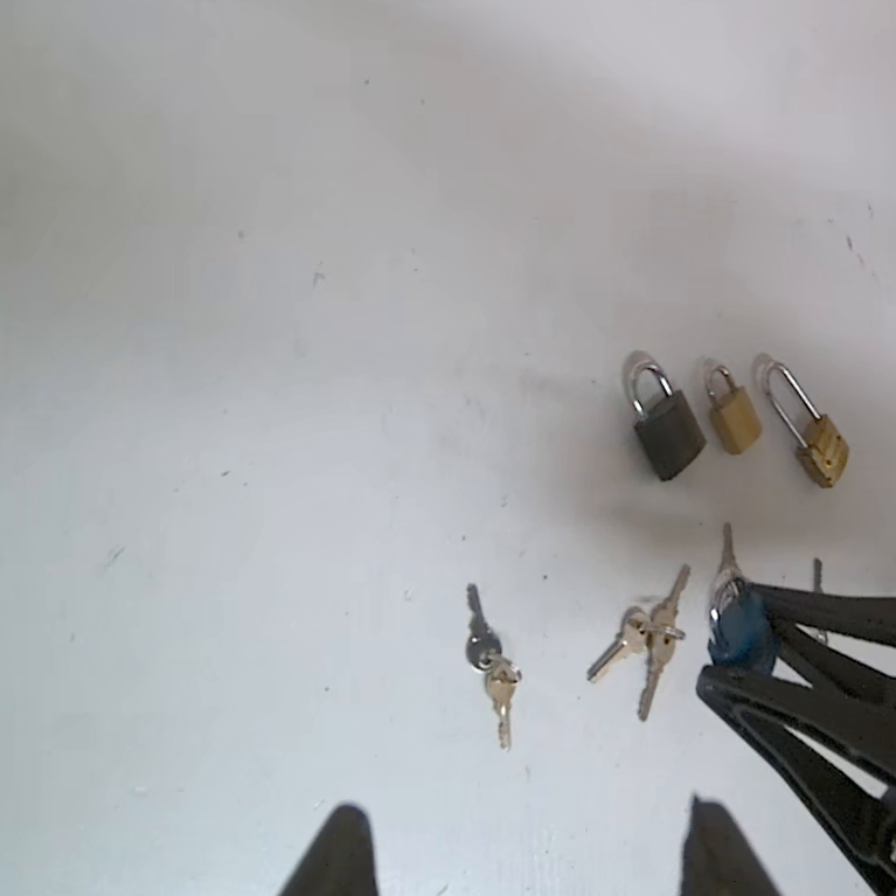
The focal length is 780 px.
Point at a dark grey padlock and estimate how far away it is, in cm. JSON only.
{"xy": [673, 440], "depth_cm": 36.2}
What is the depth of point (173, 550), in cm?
24.1
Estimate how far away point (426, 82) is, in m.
0.322
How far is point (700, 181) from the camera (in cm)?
41.6
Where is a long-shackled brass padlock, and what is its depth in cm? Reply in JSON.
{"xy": [821, 450], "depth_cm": 42.7}
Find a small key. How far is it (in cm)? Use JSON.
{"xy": [502, 674], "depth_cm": 30.2}
